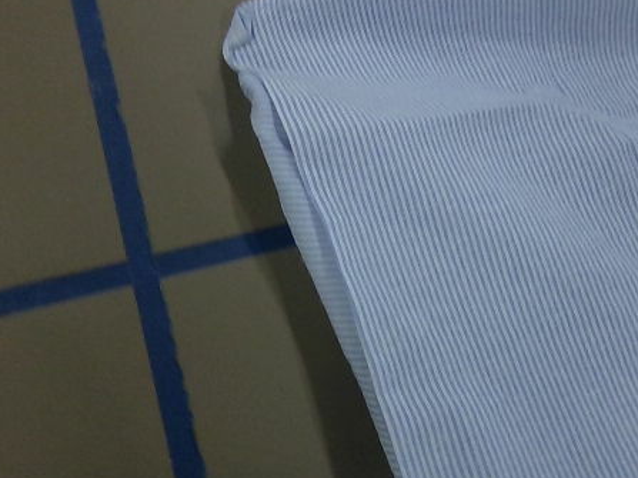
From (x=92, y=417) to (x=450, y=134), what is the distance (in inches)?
6.23

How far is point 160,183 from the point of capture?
0.255 metres

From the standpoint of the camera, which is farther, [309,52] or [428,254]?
[309,52]

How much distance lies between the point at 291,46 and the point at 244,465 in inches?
6.10

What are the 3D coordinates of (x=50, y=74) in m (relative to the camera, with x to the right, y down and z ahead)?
(-0.105, -0.064, 0.270)

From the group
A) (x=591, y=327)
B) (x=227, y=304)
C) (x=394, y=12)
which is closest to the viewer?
(x=591, y=327)

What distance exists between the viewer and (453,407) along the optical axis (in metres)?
0.209

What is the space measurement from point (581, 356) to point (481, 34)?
133mm

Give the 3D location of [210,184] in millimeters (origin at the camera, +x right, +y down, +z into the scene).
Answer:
(-41, -20, 255)

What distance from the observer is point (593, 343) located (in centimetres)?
21.7

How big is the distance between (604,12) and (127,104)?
0.645ft

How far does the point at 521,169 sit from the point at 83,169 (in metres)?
0.164

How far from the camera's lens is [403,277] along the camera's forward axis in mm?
223

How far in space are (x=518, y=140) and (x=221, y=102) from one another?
115mm

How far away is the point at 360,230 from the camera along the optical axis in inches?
8.98

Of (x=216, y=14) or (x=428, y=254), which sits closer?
(x=428, y=254)

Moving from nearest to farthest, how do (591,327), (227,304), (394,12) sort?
1. (591,327)
2. (227,304)
3. (394,12)

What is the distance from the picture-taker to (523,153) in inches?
9.65

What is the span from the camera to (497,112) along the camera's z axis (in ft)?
0.824

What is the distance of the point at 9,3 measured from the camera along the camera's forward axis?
0.916 ft

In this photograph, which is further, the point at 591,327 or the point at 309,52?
the point at 309,52

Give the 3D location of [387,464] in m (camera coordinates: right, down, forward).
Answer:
(0.023, 0.076, 0.221)

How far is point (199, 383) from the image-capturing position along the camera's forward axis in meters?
0.230
